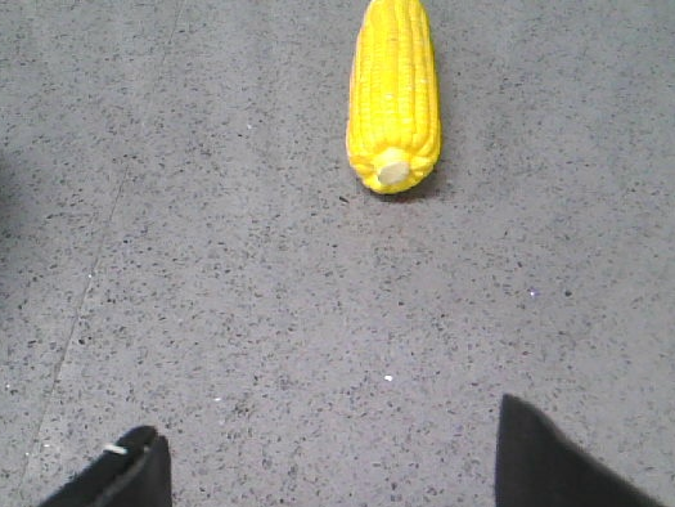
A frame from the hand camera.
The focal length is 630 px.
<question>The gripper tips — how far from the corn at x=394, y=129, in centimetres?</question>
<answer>~23.2 centimeters</answer>
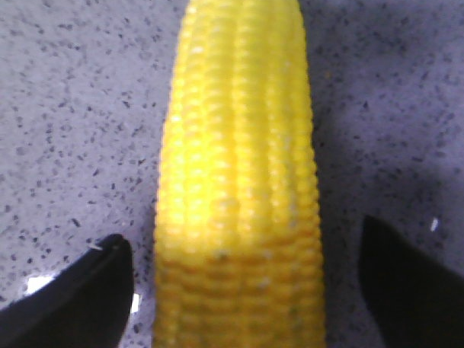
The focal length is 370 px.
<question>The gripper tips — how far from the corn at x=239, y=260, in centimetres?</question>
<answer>~2.5 centimeters</answer>
